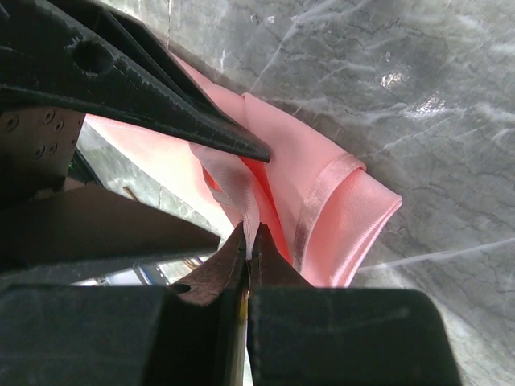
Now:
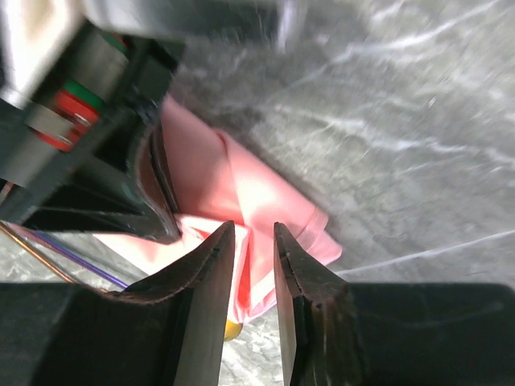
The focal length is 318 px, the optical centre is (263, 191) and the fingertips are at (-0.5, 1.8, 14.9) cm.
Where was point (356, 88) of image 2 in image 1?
[310, 60]
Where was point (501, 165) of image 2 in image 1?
[505, 126]
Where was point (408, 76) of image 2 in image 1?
[354, 33]
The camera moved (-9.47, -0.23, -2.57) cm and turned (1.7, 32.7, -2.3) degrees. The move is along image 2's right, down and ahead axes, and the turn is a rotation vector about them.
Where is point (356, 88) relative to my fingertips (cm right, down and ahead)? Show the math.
Match in image 1: (310, 60)
Lens distortion: small
With the camera's turn undone = (310, 60) rotated by (-1.7, -32.7, 2.3) degrees = (126, 59)
Disparity in x = 126 - 356 = -230 px
Pixels from centre = 126 - 263 = -137 px
Depth = (focal length * move right - pixels from centre * move ahead) / disparity = (318 * (-9.47) - (-137) * (-2.57)) / (-230) = (-3011.46 - 352.09) / (-230) = -3363.55 / (-230) = 14.6 cm
Right of the camera = (x - centre x) * depth / focal length = (356 - 263) * 14.6 / 318 = 4.3 cm
Down from the camera = (y - centre y) * depth / focal length = (88 - 191) * 14.6 / 318 = -4.7 cm
From the fingertips = (right, down, depth) - fingertips = (4.3, -4.7, 14.6) - (-0.5, 1.8, 14.9) = (4.8, -6.5, -0.3) cm
Between the fingers? no
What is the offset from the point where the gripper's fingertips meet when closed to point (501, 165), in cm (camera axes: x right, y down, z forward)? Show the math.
Match in image 1: (505, 126)
Lens distortion: small
With the camera's turn undone = (505, 126) rotated by (-1.7, -32.7, 2.3) degrees = (290, 153)
Disparity in x = 290 - 501 = -211 px
Pixels from centre = 290 - 263 = 27 px
Depth = (focal length * move right - pixels from centre * move ahead) / disparity = (318 * (-9.47) - 27 * (-2.57)) / (-211) = (-3011.46 - (-69.39)) / (-211) = -2942.07 / (-211) = 13.9 cm
Right of the camera: about 10.6 cm
Down from the camera: about -1.2 cm
From the fingertips = (right, down, depth) - fingertips = (10.6, -1.2, 13.9) - (-0.5, 1.8, 14.9) = (11.1, -3.0, -1.0) cm
Between the fingers? no
